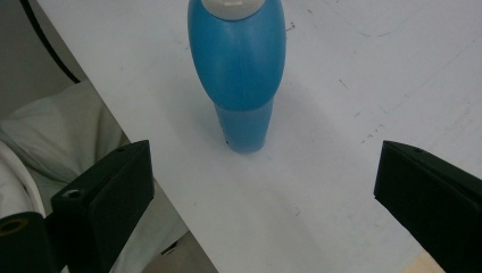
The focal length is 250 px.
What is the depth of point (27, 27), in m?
1.151
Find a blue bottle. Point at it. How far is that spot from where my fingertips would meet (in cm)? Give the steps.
Where the fingertips would meet: pixel (259, 155), depth ≈ 11.2 cm
Blue bottle: pixel (237, 26), depth ≈ 11.5 cm
Ahead = object depth - fingertip depth = 11.5 - 11.2 = 0.3 cm
Right of the fingertips ≈ -1.0 cm
Down from the fingertips ≈ -6.0 cm
Distance = √(ahead² + right² + down²) = √(0.3² + (-1.0)² + (-6.0)²) = 6.1 cm
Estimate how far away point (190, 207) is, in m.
0.264
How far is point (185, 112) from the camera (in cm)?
28.9
